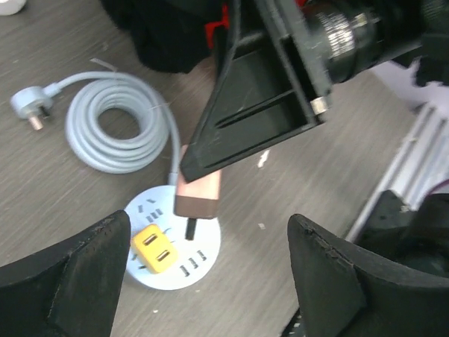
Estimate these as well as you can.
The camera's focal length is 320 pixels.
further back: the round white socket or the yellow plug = the round white socket
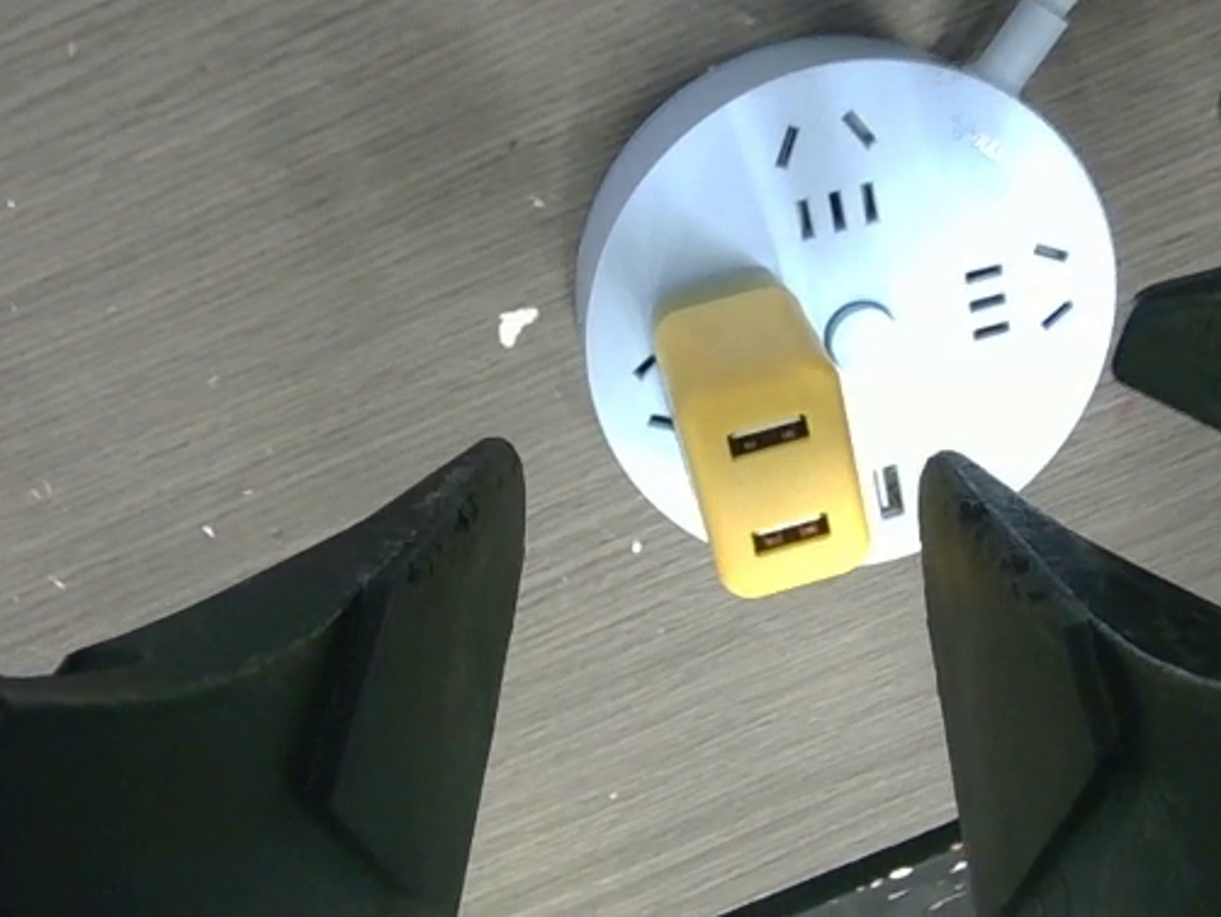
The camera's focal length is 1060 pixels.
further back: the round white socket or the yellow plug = the round white socket
